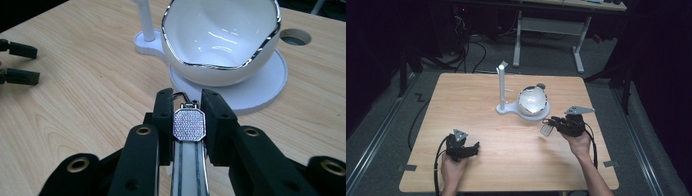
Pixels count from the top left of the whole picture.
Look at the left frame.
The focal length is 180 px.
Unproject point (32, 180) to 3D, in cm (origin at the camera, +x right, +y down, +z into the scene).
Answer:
(-16.2, 9.6, 20.4)

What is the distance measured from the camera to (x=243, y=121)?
0.22 meters

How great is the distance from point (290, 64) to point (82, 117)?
31.7 cm

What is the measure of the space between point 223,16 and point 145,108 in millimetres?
171

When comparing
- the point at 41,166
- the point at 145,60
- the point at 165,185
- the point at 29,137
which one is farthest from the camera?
the point at 145,60

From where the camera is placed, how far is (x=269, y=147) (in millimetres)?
63

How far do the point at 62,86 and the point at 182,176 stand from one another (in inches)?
11.47

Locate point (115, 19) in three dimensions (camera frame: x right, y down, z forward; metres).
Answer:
(-0.130, -0.177, 0.402)

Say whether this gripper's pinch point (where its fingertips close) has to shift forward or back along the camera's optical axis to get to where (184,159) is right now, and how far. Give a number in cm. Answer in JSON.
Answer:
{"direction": "back", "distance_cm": 3.3}

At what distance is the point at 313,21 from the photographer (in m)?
0.33

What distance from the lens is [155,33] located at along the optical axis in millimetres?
333

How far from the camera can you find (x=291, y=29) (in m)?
0.32

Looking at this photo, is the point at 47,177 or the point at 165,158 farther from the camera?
the point at 47,177

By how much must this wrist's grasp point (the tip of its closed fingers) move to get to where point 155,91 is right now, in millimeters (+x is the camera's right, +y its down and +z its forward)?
(-34, -15, 151)

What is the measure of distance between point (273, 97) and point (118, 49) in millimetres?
272

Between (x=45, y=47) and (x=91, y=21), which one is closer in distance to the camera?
(x=45, y=47)

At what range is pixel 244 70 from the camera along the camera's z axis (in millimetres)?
184

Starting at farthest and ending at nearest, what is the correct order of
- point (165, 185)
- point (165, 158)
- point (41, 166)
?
point (41, 166)
point (165, 185)
point (165, 158)

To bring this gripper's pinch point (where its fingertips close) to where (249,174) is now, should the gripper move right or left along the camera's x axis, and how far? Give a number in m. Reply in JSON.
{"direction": "right", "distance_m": 0.017}

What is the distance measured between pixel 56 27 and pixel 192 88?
372 millimetres

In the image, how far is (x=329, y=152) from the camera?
18.9 cm

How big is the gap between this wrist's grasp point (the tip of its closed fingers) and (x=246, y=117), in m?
0.14

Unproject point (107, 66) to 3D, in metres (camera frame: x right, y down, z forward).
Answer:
(-0.114, -0.055, 0.309)

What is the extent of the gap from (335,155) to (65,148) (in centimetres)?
30.9

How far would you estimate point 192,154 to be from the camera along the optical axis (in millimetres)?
82

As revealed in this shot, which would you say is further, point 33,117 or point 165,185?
point 33,117

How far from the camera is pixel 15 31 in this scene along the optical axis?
0.42 meters
